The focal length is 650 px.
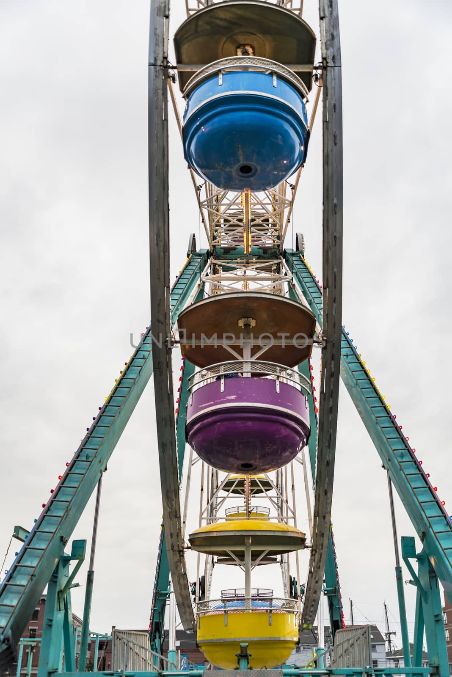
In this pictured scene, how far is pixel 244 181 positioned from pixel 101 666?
46.7 ft

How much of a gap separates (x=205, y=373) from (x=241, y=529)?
4446mm

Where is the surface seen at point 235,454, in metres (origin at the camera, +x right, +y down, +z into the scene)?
(0.21, 2.57, 14.41)

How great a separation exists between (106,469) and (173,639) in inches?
363

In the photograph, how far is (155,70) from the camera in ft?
42.4

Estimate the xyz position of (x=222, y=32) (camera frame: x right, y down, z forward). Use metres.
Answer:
(-0.07, -6.90, 14.73)

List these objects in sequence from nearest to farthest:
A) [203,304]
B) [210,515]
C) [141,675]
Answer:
[141,675]
[203,304]
[210,515]

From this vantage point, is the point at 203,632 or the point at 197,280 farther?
the point at 197,280

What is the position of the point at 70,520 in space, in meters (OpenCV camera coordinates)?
(-3.43, 4.02, 14.41)

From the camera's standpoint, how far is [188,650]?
168 feet

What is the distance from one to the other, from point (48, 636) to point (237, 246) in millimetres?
14984

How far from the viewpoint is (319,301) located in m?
21.0

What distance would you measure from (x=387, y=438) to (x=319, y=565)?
4.10 metres

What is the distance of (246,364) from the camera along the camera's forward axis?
1445 centimetres

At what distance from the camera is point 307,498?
62.0 ft

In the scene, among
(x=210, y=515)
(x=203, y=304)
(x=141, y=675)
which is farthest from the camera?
(x=210, y=515)

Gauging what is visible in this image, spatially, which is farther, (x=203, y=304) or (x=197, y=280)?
(x=197, y=280)

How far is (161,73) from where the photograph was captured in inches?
508

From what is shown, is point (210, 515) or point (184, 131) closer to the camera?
point (184, 131)

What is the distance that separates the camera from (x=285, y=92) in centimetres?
1327

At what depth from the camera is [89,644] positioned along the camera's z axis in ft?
139

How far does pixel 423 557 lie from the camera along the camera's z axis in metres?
14.2

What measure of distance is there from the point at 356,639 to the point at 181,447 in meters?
10.3
